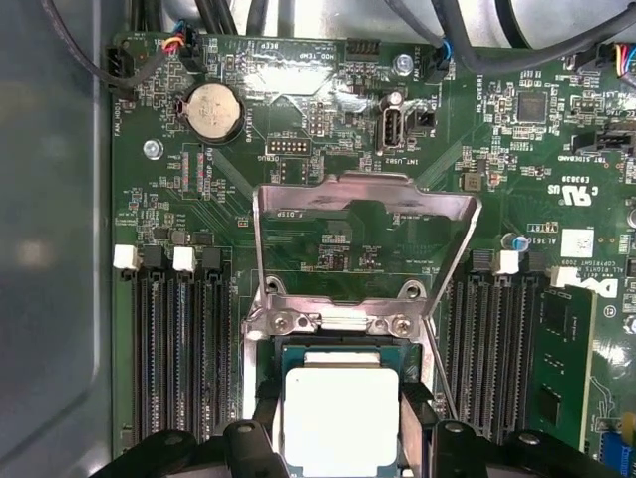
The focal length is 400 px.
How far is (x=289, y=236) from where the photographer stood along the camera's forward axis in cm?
15.6

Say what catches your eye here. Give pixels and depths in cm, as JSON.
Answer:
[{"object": "coin battery", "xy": [213, 110], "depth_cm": 14.6}, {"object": "cpu", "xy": [341, 415], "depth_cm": 14.3}]

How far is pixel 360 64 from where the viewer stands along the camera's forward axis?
6.03 inches

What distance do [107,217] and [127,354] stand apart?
0.179ft

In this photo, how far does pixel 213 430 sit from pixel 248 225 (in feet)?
0.276

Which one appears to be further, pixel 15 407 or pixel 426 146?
pixel 426 146

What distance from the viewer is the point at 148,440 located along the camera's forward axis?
0.319 feet

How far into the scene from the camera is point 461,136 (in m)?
0.156

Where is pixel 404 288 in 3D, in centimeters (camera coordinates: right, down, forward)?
(3.4, 2.0, 15.7)

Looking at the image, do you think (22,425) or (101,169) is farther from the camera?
(101,169)

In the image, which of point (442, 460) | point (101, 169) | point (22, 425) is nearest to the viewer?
point (442, 460)

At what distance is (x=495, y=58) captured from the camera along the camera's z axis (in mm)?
143

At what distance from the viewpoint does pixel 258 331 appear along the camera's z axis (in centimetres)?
15.5

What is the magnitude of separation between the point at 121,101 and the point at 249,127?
0.165ft

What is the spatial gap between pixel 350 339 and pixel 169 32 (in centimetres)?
13.7

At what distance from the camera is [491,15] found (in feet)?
0.543

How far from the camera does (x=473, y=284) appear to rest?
0.150 meters

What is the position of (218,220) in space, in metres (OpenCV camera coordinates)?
(-0.039, -0.007, 0.155)
